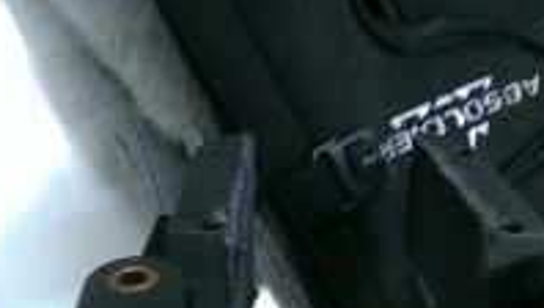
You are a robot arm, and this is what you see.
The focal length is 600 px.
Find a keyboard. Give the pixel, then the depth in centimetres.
There isn't a keyboard in this view.
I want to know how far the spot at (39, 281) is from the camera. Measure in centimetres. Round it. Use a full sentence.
From the viewpoint of this photo, the spot at (39, 281) is 18 centimeters away.
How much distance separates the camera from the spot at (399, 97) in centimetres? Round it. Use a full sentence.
The spot at (399, 97) is at a depth of 12 centimeters.
